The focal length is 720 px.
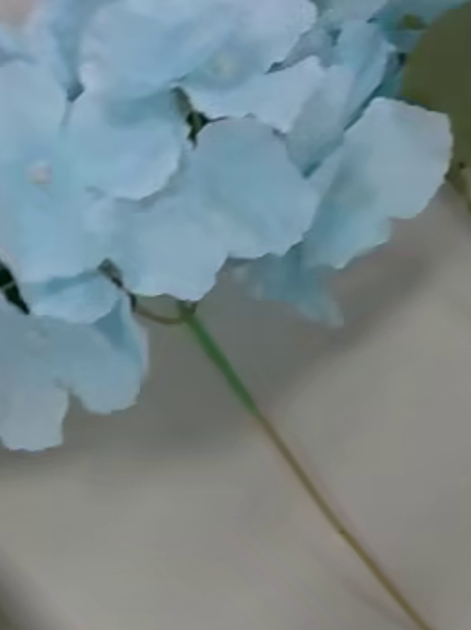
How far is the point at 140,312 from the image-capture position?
280 millimetres

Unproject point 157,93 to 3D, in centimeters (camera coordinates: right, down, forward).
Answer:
(-1.8, -5.2, 18.1)

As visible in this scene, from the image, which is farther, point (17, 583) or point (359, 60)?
point (17, 583)

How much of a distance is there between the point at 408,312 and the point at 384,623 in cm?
13.3

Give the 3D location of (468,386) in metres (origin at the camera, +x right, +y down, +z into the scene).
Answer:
(0.101, 0.031, 0.303)

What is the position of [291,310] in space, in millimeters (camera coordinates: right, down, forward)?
(23, -1, 292)

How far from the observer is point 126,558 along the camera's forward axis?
0.875 ft

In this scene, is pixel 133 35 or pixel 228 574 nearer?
pixel 133 35

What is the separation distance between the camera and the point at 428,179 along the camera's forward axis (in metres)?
0.229

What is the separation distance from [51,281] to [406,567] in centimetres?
19.6

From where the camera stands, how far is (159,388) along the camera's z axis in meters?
0.278

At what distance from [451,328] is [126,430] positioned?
0.144 metres

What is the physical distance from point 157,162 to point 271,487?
15.1cm

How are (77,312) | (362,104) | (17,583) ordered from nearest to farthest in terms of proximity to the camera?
(77,312)
(362,104)
(17,583)

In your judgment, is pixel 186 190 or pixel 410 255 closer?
pixel 186 190

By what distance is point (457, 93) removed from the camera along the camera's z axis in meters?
0.218

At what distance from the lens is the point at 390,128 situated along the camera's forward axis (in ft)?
0.727

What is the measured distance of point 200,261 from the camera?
181 mm

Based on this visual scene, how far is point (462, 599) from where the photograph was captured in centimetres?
29.0

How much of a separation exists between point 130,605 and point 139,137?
17.5 cm

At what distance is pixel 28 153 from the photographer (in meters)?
0.178

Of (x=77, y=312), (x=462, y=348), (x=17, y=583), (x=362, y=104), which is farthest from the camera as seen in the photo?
(x=462, y=348)

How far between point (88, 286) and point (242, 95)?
0.193 ft
